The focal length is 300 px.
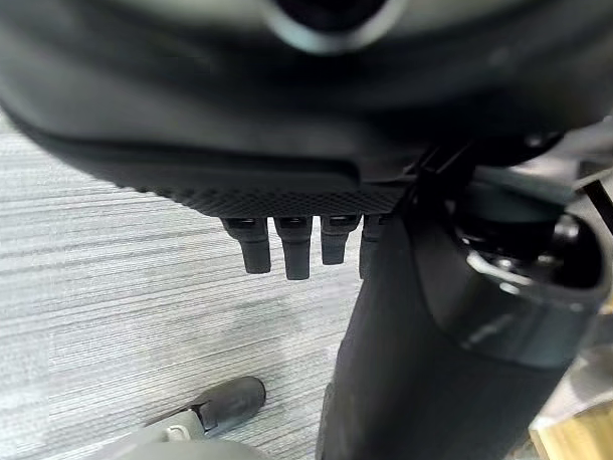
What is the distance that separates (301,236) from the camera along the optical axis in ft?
0.476

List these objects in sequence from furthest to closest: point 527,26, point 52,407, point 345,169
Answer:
point 52,407 → point 345,169 → point 527,26

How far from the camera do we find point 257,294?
20.80 inches

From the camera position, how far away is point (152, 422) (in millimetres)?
425

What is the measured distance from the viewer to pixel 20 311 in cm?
43.8

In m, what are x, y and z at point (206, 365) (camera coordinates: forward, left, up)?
(0.469, 0.156, -0.212)

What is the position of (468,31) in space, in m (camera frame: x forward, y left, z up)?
(0.039, -0.021, 0.025)

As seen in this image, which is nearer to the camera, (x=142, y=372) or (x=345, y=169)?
(x=345, y=169)

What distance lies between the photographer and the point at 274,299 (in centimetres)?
53.3

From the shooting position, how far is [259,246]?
16.3 centimetres

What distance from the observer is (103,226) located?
20.15 inches

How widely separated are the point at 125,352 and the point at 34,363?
11.0cm

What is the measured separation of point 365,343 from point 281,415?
48.5 cm

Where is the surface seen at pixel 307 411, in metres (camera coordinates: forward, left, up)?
(0.480, -0.001, -0.298)

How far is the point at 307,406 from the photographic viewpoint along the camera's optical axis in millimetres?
483

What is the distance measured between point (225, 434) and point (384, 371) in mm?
487

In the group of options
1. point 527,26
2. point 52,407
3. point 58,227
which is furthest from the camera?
point 58,227

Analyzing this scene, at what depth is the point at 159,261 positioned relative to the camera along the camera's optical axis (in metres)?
0.510

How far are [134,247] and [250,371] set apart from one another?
0.278m

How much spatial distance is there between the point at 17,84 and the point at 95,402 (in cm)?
51.7

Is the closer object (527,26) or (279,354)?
(527,26)

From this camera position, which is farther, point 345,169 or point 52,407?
point 52,407

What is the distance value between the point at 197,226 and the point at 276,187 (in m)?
0.512
